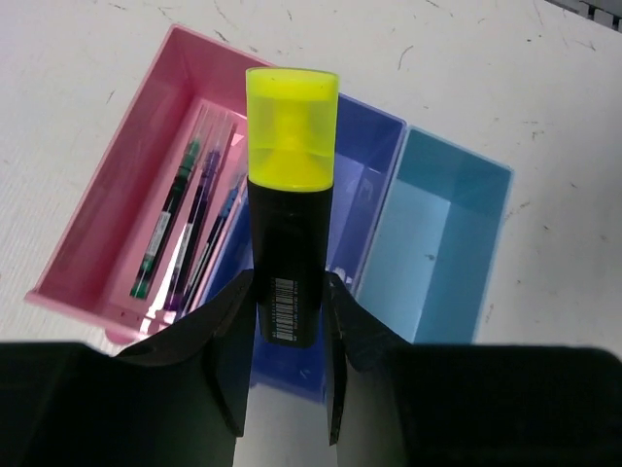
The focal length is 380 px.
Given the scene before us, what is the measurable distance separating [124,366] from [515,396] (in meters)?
0.039

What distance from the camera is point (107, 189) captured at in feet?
0.685

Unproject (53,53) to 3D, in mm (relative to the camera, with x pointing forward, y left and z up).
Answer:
(274, 181, 134)

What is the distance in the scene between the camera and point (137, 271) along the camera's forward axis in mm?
251

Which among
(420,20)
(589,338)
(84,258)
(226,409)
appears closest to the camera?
(226,409)

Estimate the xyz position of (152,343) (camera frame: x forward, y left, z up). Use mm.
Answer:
(78, 31, -22)

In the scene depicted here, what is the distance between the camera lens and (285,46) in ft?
1.008

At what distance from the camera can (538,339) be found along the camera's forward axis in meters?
0.291

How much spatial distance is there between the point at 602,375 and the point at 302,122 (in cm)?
8.8

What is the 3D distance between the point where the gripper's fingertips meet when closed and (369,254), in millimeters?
74

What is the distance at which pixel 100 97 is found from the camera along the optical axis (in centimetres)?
27.4

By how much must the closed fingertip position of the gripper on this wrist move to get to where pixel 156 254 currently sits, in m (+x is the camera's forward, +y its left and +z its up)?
(0.098, 0.090, 0.006)

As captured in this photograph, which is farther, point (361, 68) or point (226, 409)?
point (361, 68)

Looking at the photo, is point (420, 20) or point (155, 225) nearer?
point (155, 225)

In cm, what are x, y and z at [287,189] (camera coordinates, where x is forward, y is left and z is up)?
(11.5, 0.5, 1.4)

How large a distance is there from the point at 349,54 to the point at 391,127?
11.7 cm

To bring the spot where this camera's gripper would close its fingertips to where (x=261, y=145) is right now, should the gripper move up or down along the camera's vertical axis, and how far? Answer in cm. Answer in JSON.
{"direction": "up", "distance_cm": 4.3}

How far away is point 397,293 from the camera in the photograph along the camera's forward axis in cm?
28.0

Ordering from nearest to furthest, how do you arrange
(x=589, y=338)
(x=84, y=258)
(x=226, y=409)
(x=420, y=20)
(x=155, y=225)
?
1. (x=226, y=409)
2. (x=84, y=258)
3. (x=155, y=225)
4. (x=589, y=338)
5. (x=420, y=20)

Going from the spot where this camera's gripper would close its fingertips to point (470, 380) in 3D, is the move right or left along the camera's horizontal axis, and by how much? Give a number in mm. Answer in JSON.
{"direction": "right", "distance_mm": 20}

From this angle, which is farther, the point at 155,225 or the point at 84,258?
the point at 155,225

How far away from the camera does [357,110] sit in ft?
0.763

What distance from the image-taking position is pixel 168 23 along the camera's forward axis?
0.964 ft

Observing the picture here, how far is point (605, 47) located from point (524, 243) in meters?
0.229

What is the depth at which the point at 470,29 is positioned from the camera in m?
0.344

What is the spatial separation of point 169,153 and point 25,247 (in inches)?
4.38

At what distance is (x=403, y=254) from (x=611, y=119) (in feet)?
0.834
